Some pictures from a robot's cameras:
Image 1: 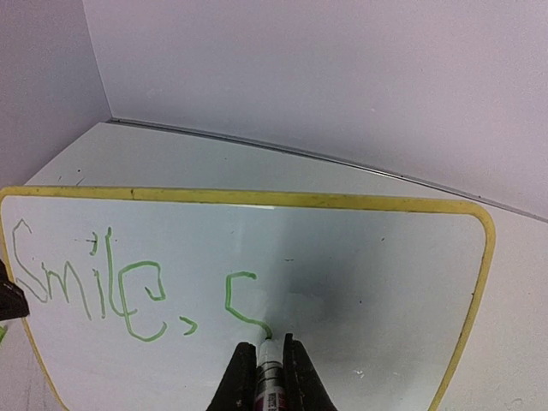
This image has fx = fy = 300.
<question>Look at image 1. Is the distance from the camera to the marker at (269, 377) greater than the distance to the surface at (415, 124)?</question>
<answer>No</answer>
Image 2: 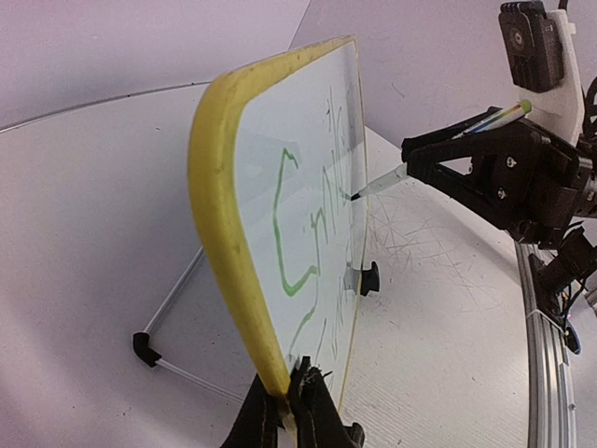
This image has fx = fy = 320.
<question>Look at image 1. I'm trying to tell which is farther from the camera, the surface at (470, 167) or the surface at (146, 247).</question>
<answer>surface at (470, 167)</answer>
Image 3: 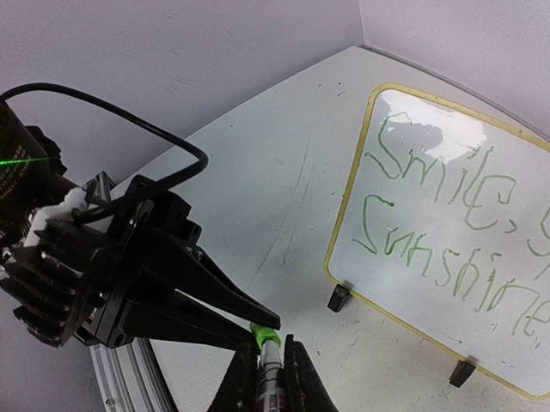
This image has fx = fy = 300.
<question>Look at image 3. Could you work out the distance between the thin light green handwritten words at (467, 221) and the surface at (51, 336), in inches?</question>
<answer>10.3</answer>
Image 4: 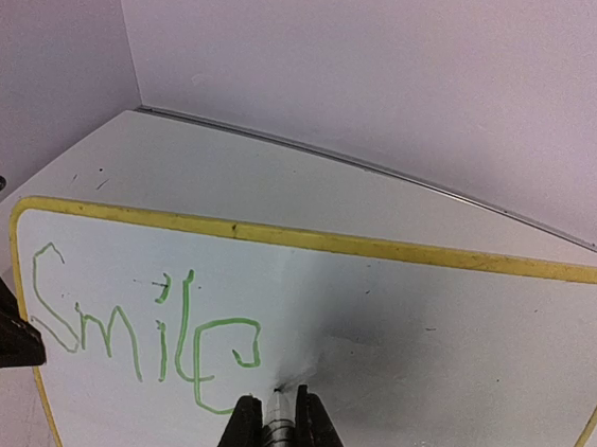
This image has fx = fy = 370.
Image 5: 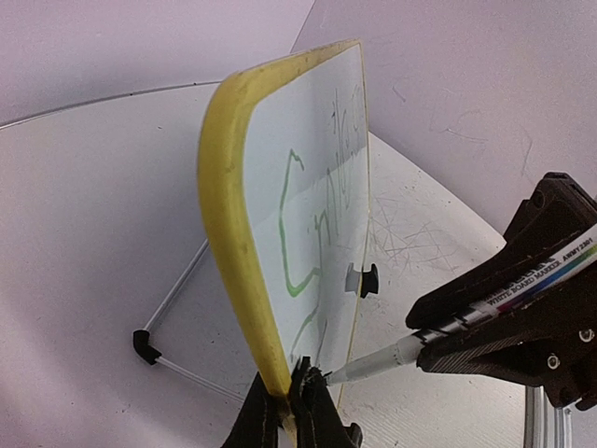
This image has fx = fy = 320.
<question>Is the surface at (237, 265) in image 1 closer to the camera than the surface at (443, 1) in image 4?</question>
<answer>Yes</answer>
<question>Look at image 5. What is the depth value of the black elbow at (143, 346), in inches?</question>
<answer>7.4</answer>
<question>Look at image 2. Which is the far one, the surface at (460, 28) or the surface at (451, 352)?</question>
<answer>surface at (460, 28)</answer>
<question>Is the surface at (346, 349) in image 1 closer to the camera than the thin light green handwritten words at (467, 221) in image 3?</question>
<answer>Yes</answer>
